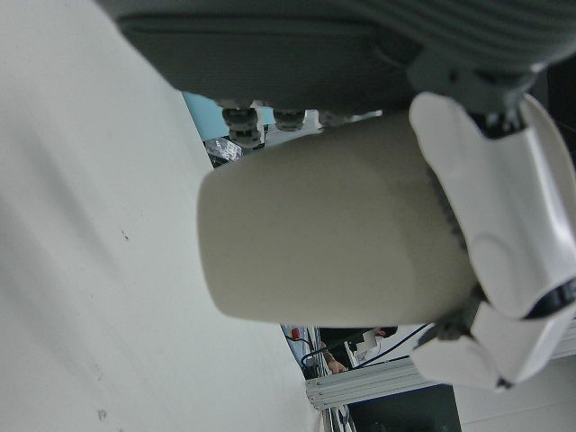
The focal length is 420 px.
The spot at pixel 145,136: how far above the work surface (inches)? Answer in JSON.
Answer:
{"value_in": 0.0}
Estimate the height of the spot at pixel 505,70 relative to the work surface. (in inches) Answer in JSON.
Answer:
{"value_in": 8.5}
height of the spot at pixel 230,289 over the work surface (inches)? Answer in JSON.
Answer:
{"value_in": 5.7}
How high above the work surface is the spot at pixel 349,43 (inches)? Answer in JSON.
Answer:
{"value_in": 7.7}
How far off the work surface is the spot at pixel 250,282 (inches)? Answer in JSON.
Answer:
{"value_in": 6.0}
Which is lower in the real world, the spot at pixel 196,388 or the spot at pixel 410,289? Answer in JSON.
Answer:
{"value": "spot at pixel 196,388"}
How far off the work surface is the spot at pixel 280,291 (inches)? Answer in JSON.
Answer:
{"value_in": 6.3}
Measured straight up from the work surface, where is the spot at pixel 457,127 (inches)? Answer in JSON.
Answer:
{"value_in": 8.2}
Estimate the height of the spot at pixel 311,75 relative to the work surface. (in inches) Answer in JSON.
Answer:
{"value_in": 7.3}
